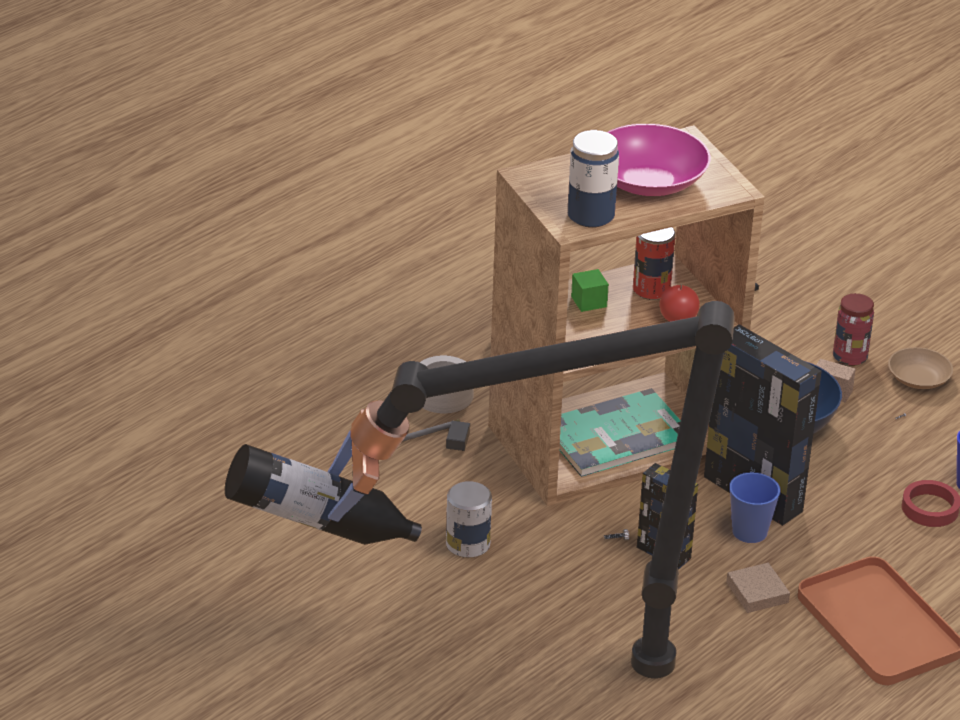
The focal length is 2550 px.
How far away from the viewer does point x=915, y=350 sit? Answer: 4.70 m
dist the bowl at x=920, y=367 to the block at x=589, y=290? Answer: 0.74 m
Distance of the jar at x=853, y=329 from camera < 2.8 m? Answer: no
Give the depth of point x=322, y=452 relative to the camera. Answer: 4.46 m
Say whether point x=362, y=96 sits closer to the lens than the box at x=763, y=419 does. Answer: no
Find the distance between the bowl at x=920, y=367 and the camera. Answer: 4.70 m
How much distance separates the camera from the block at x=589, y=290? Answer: 4.32 m
